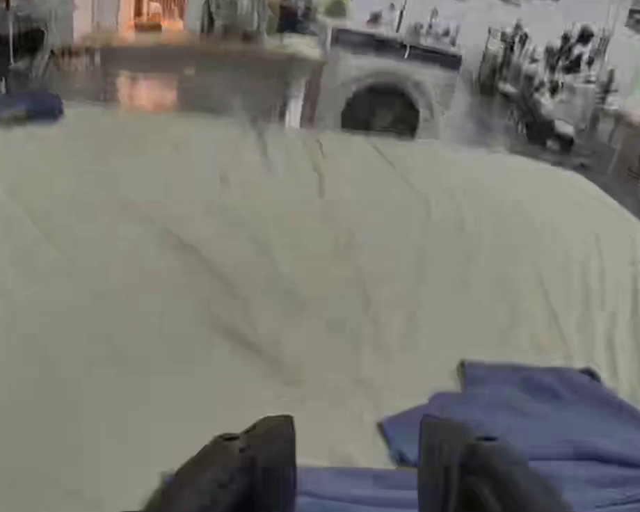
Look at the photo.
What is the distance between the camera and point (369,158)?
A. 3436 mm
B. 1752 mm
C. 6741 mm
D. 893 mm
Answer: D
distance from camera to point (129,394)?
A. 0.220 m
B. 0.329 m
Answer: B
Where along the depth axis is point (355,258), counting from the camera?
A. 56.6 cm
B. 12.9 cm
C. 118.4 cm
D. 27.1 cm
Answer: A
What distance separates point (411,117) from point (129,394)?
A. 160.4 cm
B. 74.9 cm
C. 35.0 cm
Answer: A
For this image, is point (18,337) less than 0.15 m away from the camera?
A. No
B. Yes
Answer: A
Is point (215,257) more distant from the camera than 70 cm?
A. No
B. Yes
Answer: A
